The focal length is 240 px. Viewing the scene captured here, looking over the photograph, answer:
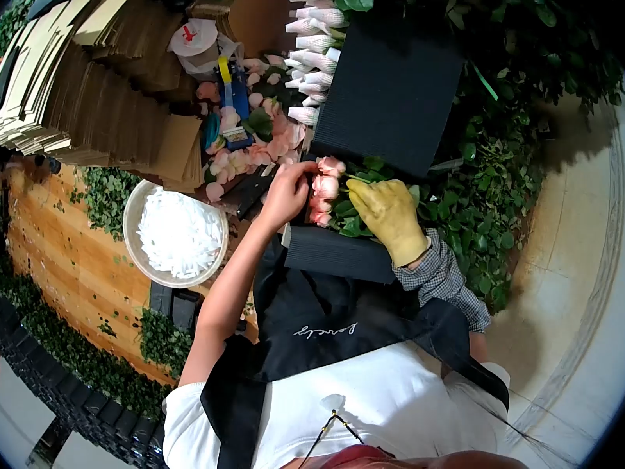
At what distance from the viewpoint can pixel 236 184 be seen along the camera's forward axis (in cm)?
52.9

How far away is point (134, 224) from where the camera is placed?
1.02 m

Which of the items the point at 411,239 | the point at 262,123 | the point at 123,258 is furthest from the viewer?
the point at 123,258

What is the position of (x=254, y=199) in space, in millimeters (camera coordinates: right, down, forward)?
(-131, -80, 533)

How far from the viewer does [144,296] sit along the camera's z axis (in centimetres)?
141.0

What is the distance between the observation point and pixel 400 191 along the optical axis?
1.150ft

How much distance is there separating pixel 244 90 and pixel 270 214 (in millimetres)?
310

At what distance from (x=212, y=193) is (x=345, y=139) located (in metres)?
0.33

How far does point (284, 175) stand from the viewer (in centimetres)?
42.2

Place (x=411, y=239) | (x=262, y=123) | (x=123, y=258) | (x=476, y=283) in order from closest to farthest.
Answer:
(x=411, y=239) < (x=262, y=123) < (x=476, y=283) < (x=123, y=258)

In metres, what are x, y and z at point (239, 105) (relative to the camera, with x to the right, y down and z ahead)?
(-0.159, -0.291, 0.466)

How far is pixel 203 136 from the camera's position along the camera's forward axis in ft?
1.65

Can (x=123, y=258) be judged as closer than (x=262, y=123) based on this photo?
No

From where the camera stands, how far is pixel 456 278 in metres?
0.36

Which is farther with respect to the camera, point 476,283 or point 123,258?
point 123,258

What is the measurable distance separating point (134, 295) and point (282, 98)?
1.74 meters

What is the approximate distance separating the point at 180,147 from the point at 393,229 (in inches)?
17.90

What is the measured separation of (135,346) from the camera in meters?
1.42

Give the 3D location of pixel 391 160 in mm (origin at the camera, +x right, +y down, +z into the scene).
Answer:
(135, -124, 376)

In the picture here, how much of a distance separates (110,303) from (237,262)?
186.2 centimetres

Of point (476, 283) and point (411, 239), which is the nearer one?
point (411, 239)

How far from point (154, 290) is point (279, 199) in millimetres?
1359

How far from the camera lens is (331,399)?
0.20 metres
